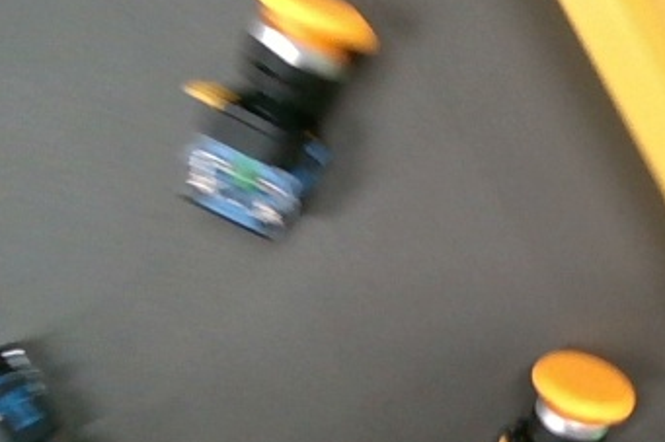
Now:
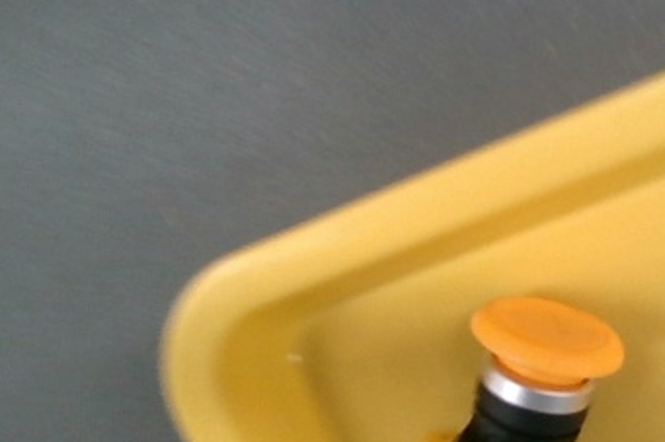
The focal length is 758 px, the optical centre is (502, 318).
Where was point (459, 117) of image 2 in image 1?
out of view
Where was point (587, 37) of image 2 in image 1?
out of view
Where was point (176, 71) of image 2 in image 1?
out of view
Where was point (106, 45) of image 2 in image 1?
out of view
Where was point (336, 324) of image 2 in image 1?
out of view
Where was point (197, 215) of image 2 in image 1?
out of view
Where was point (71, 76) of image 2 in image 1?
out of view
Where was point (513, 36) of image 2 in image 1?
out of view
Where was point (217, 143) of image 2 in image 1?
out of view
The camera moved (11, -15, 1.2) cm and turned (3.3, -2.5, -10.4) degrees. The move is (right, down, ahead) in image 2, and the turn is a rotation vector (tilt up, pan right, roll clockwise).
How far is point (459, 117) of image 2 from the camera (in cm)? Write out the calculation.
Match in image 1: out of view, so can't triangulate
Depth by eye ≈ 19.9 cm
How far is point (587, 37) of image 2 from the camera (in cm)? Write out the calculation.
Match in image 1: out of view, so can't triangulate
Depth by eye ≈ 18.9 cm
